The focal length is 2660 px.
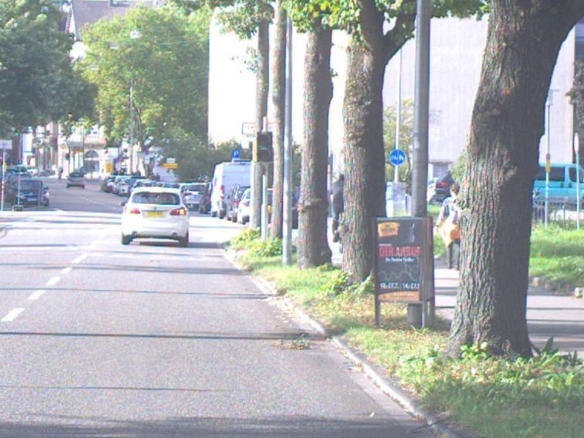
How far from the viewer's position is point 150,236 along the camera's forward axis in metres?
70.8

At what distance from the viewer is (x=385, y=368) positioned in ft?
76.4

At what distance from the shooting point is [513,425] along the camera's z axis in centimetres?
1645

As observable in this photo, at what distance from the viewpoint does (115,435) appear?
16917mm

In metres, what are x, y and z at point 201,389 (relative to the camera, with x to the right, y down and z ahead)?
(-0.72, 1.34, 21.08)

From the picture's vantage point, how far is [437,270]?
27.8 metres

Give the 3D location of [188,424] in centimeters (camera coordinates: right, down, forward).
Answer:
(-69, 137, 1780)

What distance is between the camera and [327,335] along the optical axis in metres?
29.8

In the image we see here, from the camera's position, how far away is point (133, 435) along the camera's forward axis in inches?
666

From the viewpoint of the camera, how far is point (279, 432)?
17363mm

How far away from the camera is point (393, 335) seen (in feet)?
91.3
